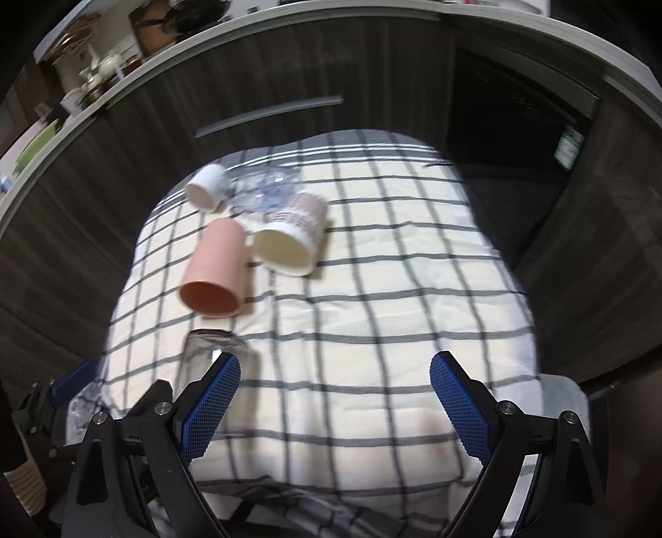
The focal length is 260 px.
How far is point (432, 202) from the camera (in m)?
0.331
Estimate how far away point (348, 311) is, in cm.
26.5
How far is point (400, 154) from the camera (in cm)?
40.0
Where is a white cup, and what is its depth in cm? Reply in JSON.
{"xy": [207, 187], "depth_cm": 33.7}
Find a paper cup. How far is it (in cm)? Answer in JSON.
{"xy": [288, 241], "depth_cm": 25.4}
